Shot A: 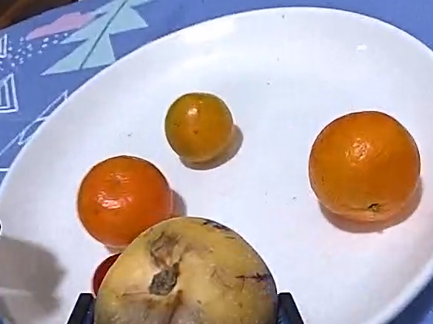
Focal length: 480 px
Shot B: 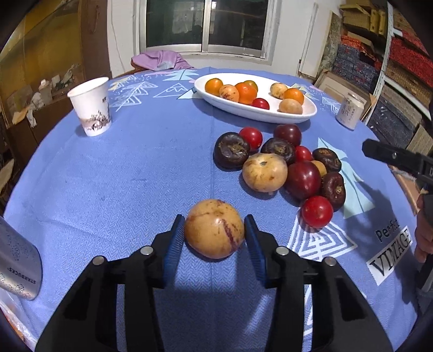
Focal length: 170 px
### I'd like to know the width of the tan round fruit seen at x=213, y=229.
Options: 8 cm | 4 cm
4 cm

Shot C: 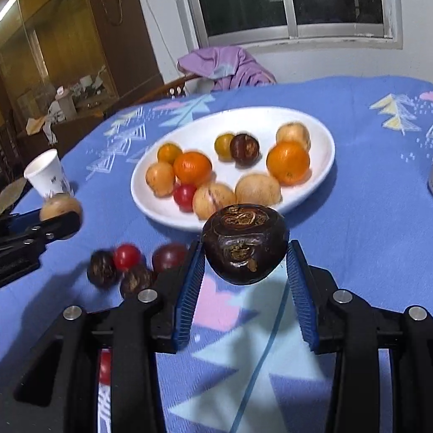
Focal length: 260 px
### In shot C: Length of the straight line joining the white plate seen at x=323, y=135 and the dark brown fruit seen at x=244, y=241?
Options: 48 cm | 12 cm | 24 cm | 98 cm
24 cm

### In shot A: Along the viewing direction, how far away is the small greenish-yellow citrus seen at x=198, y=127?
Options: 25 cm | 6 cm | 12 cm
25 cm

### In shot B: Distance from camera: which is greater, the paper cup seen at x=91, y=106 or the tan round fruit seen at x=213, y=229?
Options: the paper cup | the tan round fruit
the paper cup

